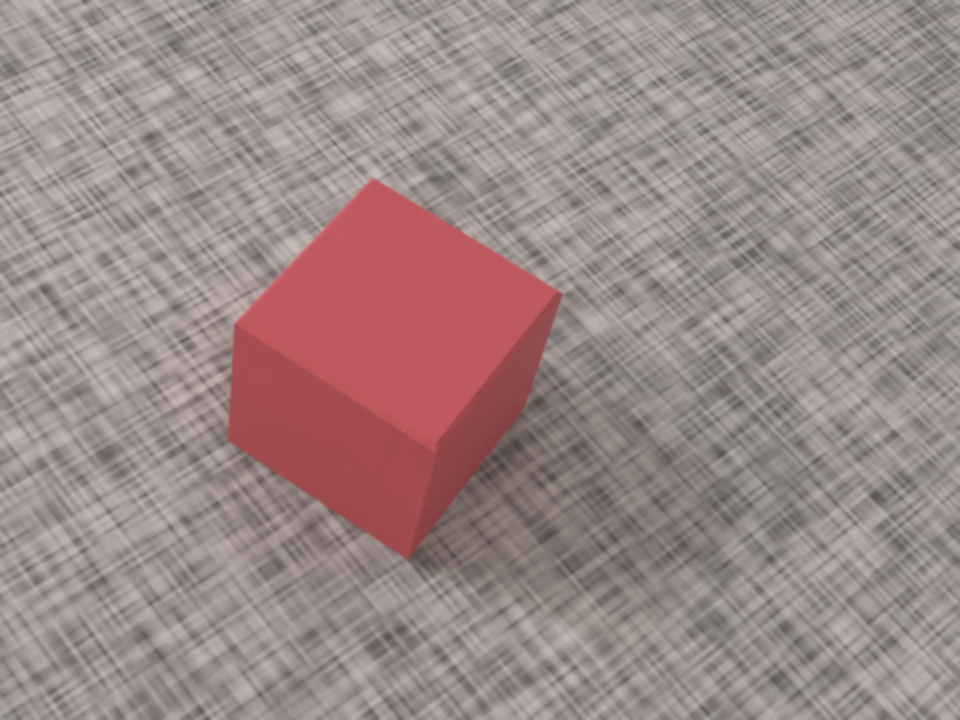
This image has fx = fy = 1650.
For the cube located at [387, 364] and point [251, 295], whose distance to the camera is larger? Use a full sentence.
Of the cube located at [387, 364] and point [251, 295], the more remote from the camera is point [251, 295].
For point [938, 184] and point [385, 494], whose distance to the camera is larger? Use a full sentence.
Of point [938, 184] and point [385, 494], the more remote from the camera is point [938, 184].
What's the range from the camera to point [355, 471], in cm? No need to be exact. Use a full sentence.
The estimated depth of point [355, 471] from the camera is 41 centimeters.
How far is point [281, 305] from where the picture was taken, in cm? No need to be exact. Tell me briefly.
Point [281, 305] sits 40 centimeters from the camera.
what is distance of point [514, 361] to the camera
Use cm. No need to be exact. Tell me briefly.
The depth at point [514, 361] is 41 centimeters.
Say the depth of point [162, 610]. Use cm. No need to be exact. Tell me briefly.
Point [162, 610] has a depth from the camera of 41 centimeters.
